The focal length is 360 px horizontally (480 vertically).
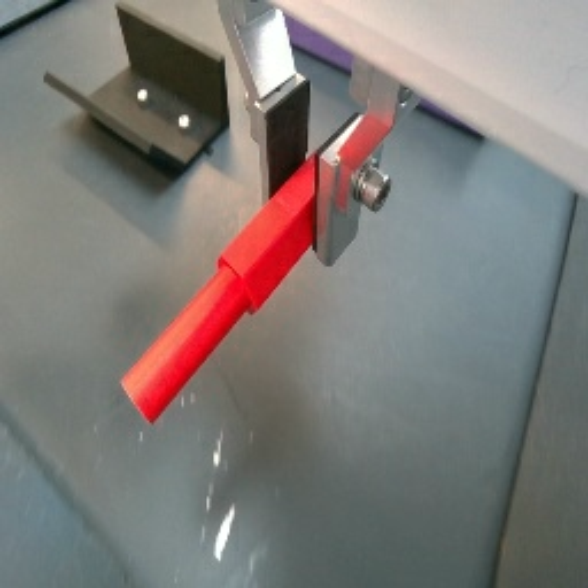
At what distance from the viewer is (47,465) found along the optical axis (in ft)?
0.62

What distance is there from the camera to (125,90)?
1.077 ft

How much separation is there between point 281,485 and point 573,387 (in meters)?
0.17

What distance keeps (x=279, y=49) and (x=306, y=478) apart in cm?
15.4

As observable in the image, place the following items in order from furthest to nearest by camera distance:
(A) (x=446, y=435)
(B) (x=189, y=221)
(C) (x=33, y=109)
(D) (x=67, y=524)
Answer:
(C) (x=33, y=109) > (B) (x=189, y=221) > (A) (x=446, y=435) > (D) (x=67, y=524)

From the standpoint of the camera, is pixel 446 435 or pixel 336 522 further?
pixel 446 435

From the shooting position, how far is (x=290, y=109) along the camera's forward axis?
0.451ft

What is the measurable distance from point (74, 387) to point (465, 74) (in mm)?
225

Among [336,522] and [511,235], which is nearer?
[336,522]

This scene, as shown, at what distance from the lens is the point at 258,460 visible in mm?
194

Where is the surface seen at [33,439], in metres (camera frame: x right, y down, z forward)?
(-0.140, 0.060, 0.195)

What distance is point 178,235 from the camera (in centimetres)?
26.2

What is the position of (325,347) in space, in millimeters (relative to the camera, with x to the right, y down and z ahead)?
(23, 26, 225)

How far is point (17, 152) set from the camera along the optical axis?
0.976 ft

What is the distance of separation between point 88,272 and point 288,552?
18.8 centimetres

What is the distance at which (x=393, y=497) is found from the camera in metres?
0.19

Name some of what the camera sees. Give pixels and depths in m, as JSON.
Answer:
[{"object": "fixture", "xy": [157, 86], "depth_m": 0.333}, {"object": "red peg", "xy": [221, 313], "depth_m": 0.132}]

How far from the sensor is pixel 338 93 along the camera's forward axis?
0.35 meters
